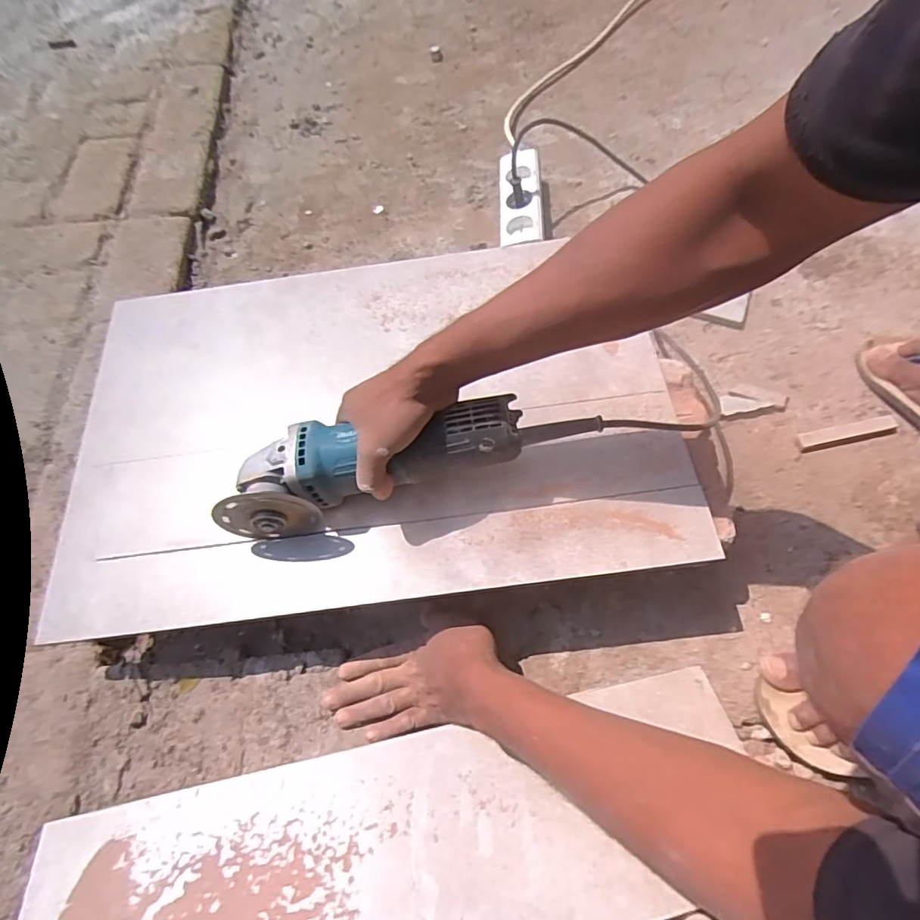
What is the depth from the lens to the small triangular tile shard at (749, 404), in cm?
62.6
